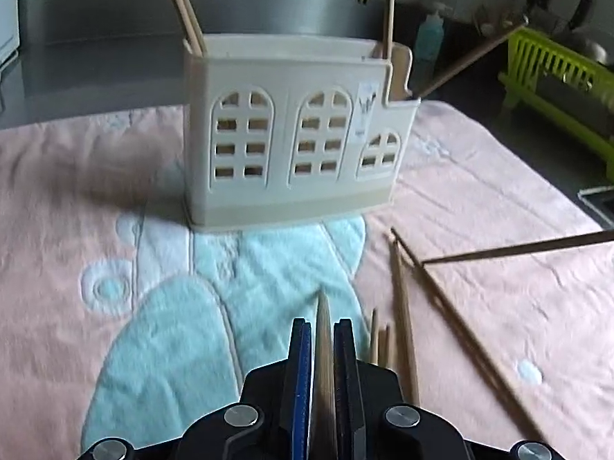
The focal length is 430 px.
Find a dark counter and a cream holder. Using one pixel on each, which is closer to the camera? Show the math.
Dark counter: pixel (102, 72), depth ≈ 63.3 cm
Cream holder: pixel (293, 137), depth ≈ 31.0 cm
Compare the depths: 31.0 < 63.3
Closer: cream holder
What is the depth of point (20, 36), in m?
0.729
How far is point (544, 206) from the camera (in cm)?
46.3
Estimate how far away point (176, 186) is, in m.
0.375
